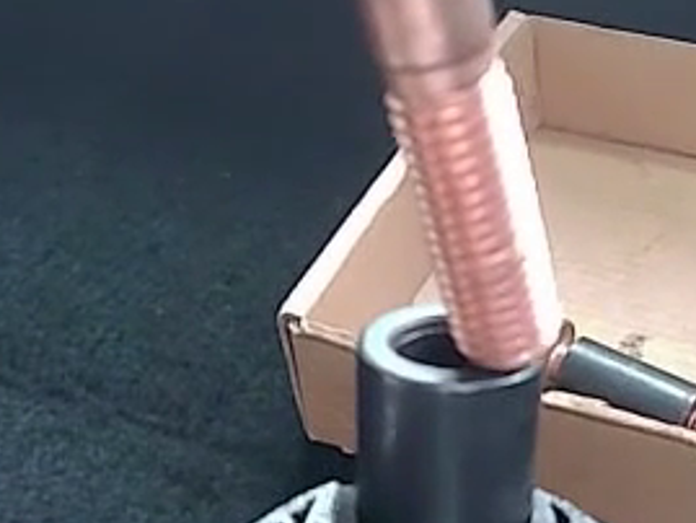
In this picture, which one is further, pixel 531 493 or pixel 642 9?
pixel 642 9

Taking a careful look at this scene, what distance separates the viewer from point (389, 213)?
30.8 cm

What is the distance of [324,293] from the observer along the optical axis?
0.279 meters

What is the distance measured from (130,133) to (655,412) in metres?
0.217

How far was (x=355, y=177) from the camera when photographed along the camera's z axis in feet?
1.259

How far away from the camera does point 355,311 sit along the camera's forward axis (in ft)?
0.972

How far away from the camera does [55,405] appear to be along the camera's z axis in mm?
321

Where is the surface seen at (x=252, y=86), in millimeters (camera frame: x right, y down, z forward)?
(-34, -63, 433)

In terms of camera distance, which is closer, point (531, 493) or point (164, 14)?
point (531, 493)

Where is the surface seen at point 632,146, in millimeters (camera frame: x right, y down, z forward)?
(93, -38, 380)

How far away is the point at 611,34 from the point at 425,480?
0.882 ft

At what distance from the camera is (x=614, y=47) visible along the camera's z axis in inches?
14.19

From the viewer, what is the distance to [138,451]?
1.008ft

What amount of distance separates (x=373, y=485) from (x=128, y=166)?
29.4 centimetres

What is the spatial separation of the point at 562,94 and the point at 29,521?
206 mm

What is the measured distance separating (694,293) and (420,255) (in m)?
0.079

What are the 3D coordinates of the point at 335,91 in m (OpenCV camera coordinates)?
(-0.004, -0.060, 0.425)

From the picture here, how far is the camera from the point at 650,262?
33.8cm

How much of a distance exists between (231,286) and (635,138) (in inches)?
5.44

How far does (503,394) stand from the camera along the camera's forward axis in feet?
0.369
